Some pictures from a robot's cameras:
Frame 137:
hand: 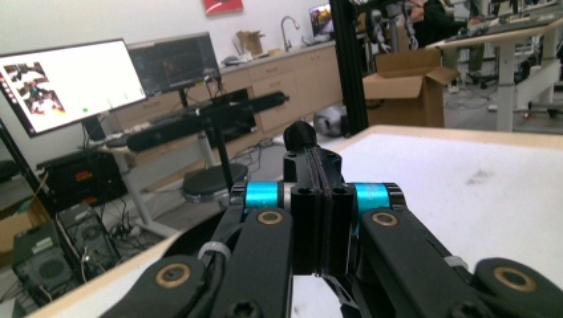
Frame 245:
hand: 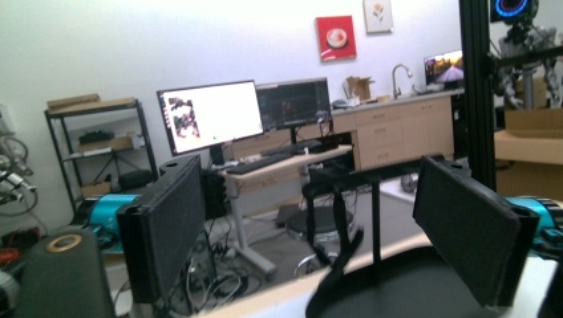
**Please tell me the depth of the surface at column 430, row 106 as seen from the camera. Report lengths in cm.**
Around 325.1 cm.

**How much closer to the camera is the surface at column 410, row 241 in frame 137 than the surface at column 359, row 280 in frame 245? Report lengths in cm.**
39.2 cm.

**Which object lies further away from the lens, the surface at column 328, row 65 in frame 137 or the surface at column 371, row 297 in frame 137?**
The surface at column 328, row 65 in frame 137.

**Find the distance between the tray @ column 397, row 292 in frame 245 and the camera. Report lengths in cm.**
Around 43.3 cm.

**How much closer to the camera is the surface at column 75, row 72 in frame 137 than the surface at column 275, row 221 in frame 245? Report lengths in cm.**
106.0 cm.

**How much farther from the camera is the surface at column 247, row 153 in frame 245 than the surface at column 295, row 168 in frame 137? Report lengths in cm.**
242.6 cm.

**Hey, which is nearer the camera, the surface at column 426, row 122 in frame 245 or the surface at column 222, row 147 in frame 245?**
The surface at column 222, row 147 in frame 245.

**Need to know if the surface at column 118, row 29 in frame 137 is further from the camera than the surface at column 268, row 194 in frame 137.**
Yes.

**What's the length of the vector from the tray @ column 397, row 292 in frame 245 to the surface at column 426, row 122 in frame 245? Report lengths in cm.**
Around 323.7 cm.

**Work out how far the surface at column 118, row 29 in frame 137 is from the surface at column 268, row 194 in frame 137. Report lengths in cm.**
Around 316.2 cm.

